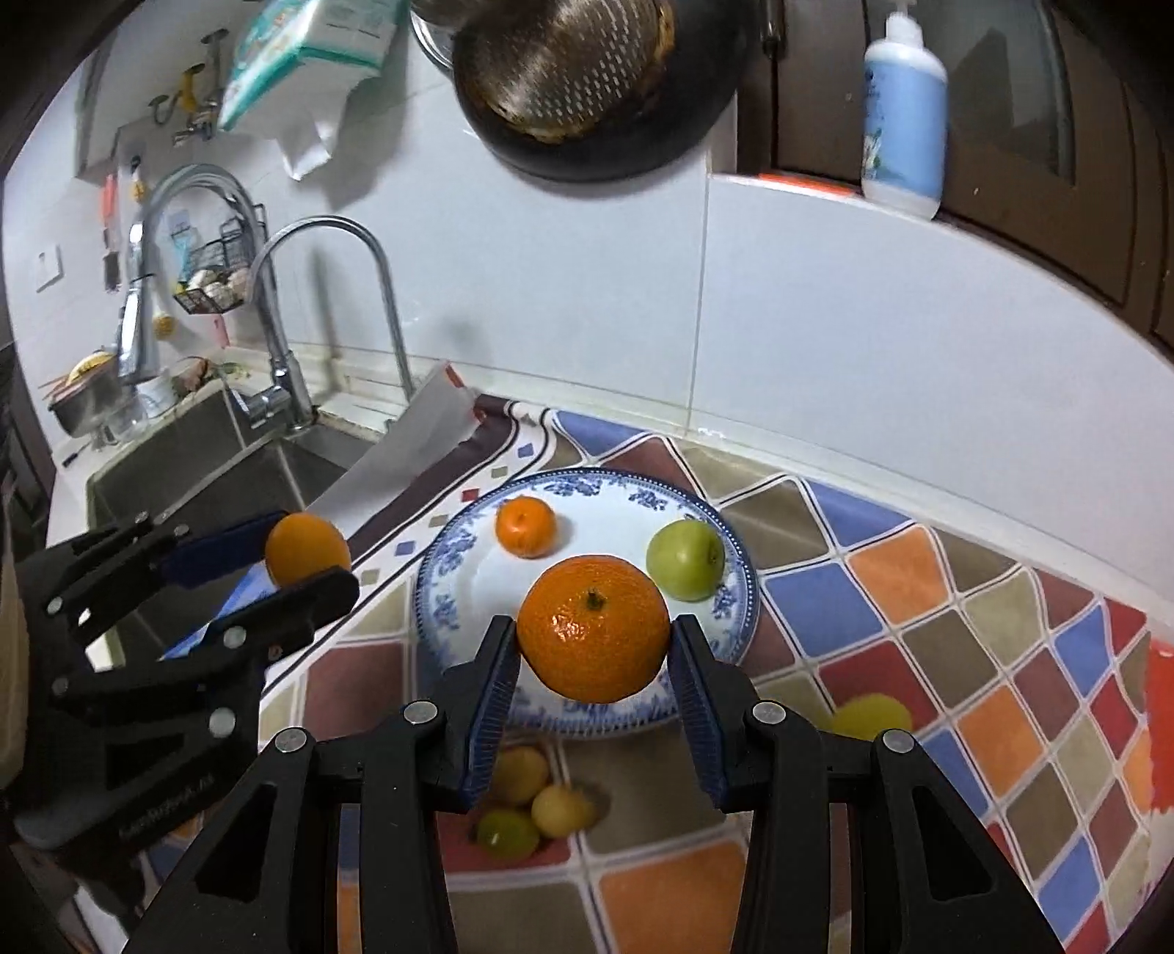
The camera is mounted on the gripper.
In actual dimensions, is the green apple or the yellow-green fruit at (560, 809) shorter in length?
the yellow-green fruit

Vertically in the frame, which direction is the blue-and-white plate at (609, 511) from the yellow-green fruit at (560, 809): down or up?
up

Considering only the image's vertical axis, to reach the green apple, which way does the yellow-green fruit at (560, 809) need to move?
up

